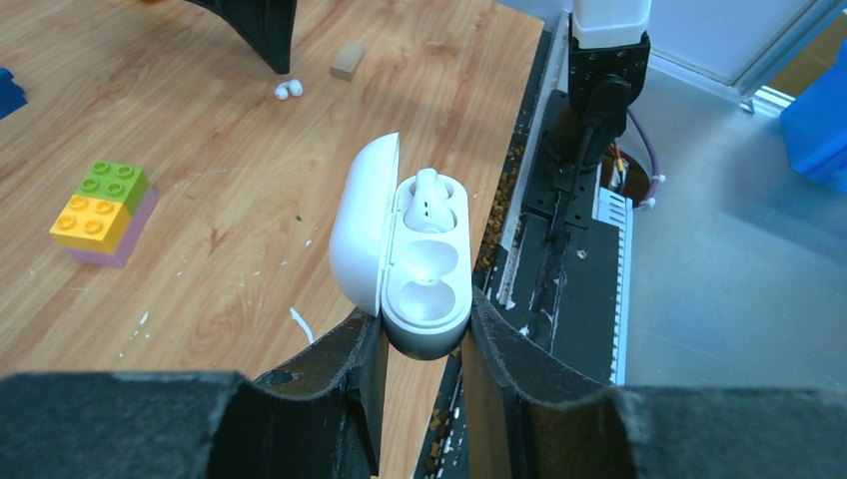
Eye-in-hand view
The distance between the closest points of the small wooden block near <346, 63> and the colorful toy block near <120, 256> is 8.6 inches.
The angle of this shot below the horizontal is 56 degrees.
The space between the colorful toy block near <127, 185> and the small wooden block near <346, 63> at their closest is 8.6 inches.
